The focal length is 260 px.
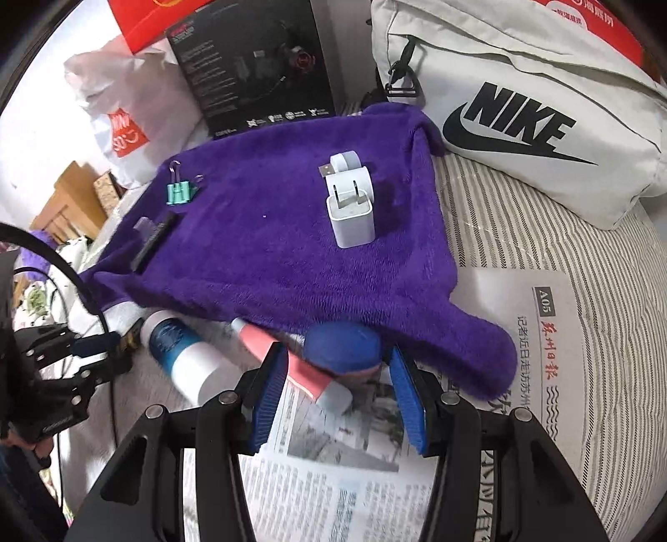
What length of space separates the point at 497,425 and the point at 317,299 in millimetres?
93

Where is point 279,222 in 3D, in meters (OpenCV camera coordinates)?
(-0.049, -0.050, 0.201)

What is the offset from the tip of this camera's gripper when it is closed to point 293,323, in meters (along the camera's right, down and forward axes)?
(-0.026, -0.015, 0.007)

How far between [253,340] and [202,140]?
0.379 m

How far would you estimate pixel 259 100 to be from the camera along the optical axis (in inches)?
11.08

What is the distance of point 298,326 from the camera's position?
138mm

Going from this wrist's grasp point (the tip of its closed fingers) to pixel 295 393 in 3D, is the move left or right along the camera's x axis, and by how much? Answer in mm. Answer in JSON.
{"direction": "left", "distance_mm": 26}

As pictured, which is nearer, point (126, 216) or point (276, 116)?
point (126, 216)

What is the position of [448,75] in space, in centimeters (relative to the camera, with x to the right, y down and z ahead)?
(9.2, -17.5, 14.7)

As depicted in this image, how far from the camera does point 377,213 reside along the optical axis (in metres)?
0.187

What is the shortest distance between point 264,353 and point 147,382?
4.62 inches

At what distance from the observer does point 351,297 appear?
0.381 ft

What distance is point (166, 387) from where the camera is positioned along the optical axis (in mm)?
146

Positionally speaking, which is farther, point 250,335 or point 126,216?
point 126,216

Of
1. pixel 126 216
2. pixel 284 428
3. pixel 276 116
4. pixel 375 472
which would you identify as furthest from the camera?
pixel 276 116

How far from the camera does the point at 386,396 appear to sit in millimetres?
126

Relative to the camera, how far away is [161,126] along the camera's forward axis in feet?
0.858

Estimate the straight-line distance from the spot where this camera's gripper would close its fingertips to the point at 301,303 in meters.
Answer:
0.034

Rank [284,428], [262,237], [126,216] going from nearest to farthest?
[284,428] < [262,237] < [126,216]

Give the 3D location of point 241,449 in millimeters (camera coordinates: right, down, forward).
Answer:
(-30, 50, 62)

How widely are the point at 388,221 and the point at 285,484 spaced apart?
0.184 meters

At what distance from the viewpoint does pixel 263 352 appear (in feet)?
0.456

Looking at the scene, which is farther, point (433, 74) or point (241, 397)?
point (433, 74)

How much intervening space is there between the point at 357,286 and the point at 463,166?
0.169 m

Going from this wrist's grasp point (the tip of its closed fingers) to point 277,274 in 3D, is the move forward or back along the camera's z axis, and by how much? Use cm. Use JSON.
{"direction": "forward", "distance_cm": 4.5}

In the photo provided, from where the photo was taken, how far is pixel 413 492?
3.69 inches

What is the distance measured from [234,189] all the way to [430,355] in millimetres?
242
